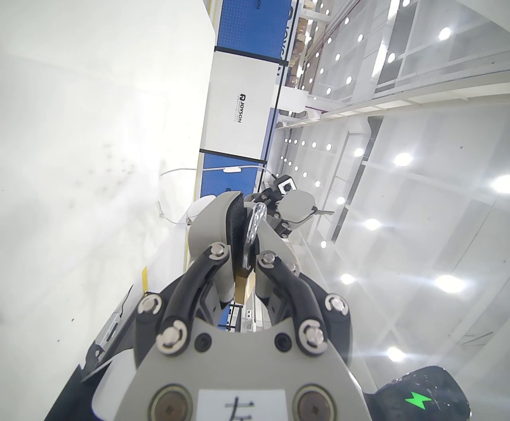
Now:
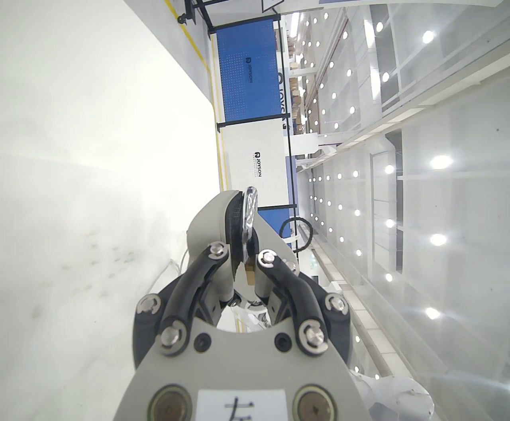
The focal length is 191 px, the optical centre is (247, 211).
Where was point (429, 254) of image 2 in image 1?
[361, 233]
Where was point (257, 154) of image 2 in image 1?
[243, 96]
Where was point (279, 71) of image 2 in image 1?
[292, 4]
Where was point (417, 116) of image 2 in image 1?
[401, 109]
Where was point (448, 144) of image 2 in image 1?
[415, 145]
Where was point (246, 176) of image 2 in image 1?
[226, 118]
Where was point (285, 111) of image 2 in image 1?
[284, 57]
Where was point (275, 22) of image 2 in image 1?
out of view
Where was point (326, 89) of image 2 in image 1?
[333, 46]
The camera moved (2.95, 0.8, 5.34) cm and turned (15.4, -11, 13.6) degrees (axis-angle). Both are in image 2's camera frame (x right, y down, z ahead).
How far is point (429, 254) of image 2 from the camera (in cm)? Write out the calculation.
Same point in image 1: (361, 233)
Lens distortion: too large to triangulate
Estimated depth ≈ 359.0 cm
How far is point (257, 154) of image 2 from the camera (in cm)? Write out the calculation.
Same point in image 1: (243, 96)
Lens distortion: small
Without the rotation = (243, 96) rotated by (-15.4, 11, -13.6) degrees = (260, 157)
Shift in x = 260 - 257 = 3 px, too small to triangulate
Estimated depth ≈ 259.9 cm
